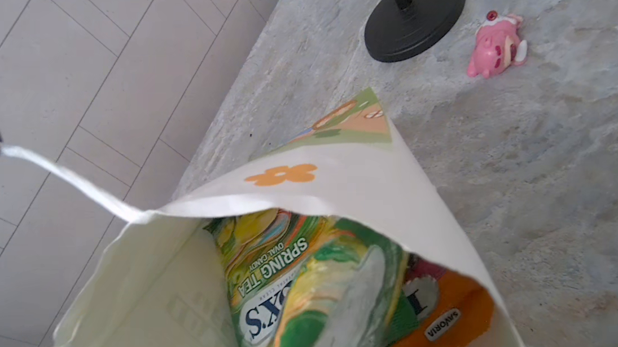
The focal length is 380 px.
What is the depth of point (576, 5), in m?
0.336
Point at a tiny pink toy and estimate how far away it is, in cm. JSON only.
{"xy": [498, 49], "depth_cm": 33.3}
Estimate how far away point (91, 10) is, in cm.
57.8
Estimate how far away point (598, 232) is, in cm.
26.0
